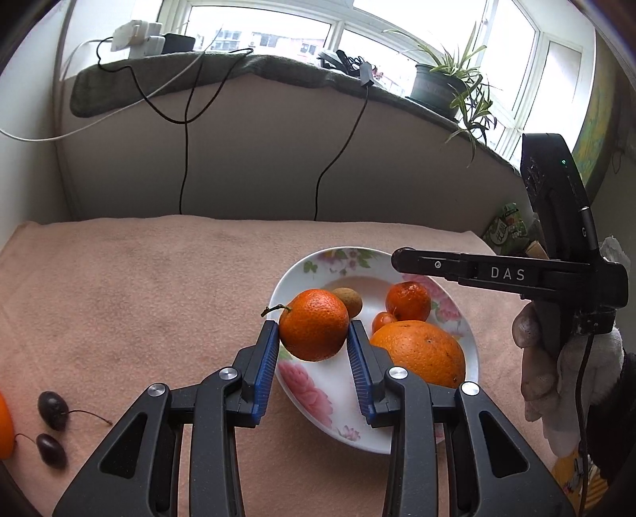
the stemmed mandarin est. width - 0.035 m.
the stemmed mandarin @ x=314, y=323 / the floral plate @ x=318, y=401 distance - 0.056 m.
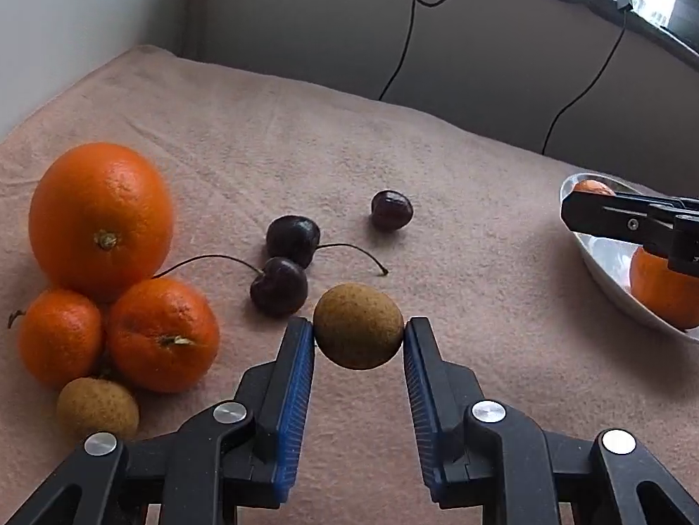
the small round tan-brown longan est. width - 0.025 m.
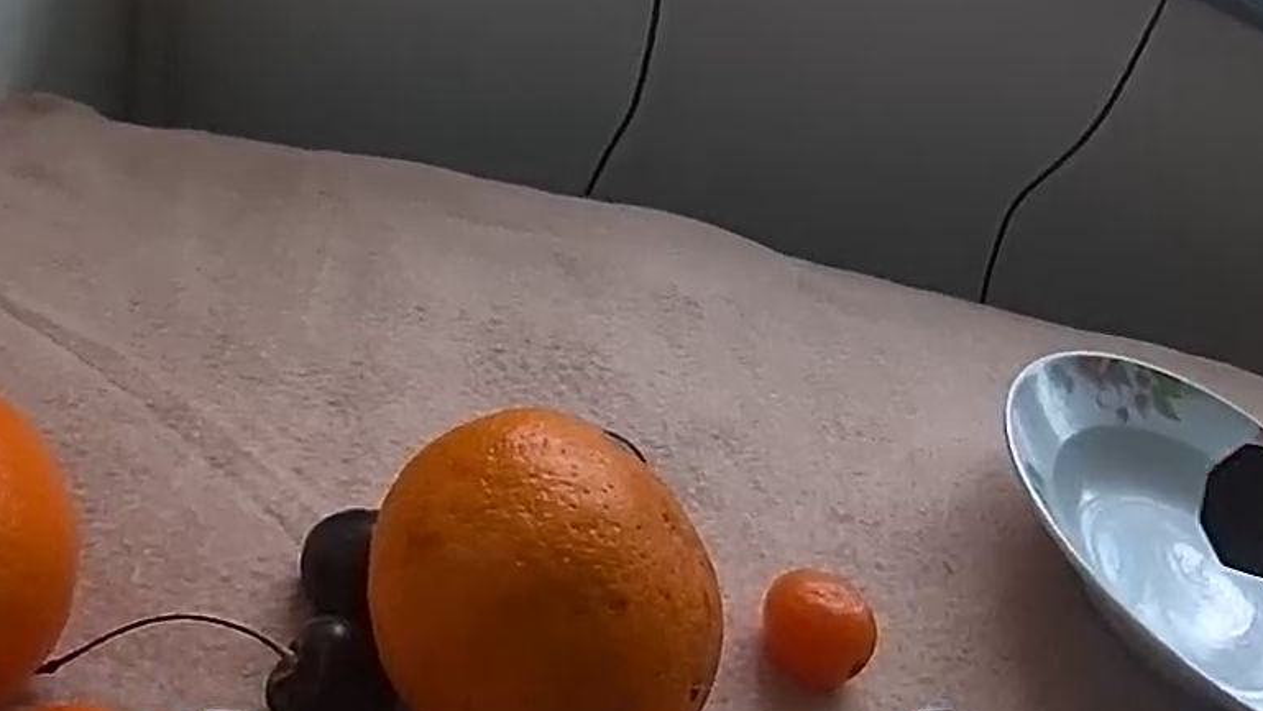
the tiny mandarin est. width - 0.028 m.
